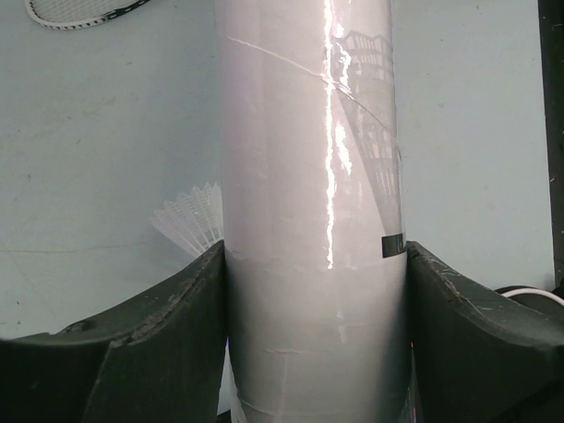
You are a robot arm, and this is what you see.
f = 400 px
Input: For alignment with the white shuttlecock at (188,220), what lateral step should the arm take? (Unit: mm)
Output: Left by 108 mm.
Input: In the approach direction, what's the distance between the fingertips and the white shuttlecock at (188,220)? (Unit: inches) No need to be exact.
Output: Roughly 4 in.
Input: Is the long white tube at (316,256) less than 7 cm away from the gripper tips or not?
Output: Yes.
